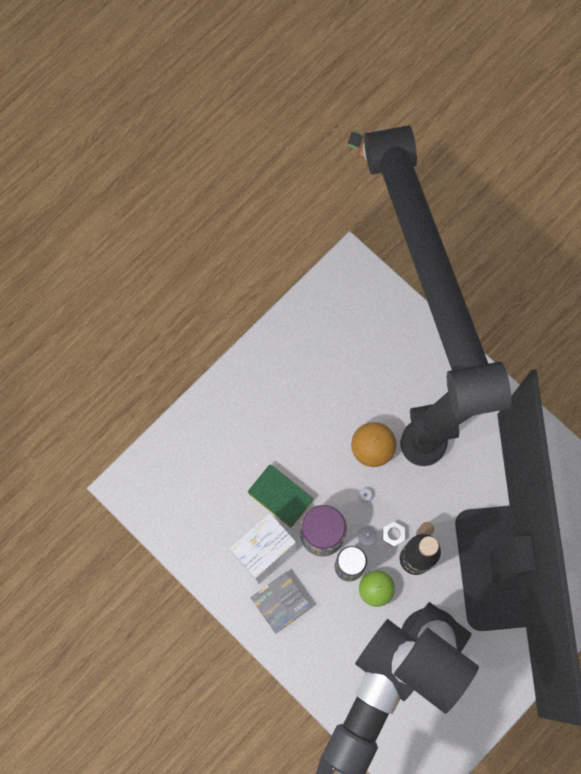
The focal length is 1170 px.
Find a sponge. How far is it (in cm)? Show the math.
Pixel: (280, 496)
Endpoints: (258, 478), (302, 513)
Apparent size = √((302 - 258)² + (513 - 478)²) = 56 px
Physical size ≈ 10.5 cm
Depth = focal length · physical size / apparent size = 1170 · 10.5 / 56 = 219.4 cm
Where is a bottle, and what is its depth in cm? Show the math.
Pixel: (420, 554)
Endpoints: (407, 542), (432, 566)
Apparent size = √((432 - 407)² + (566 - 542)²) = 35 px
Physical size ≈ 5.7 cm
Depth = focal length · physical size / apparent size = 1170 · 5.7 / 35 = 190.5 cm
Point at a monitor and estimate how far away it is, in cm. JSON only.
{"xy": [524, 560], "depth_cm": 186.4}
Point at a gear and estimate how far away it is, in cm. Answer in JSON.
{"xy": [371, 534], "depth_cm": 214.6}
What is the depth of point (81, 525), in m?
2.780
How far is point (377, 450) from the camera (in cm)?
211.6
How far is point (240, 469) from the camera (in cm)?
218.6
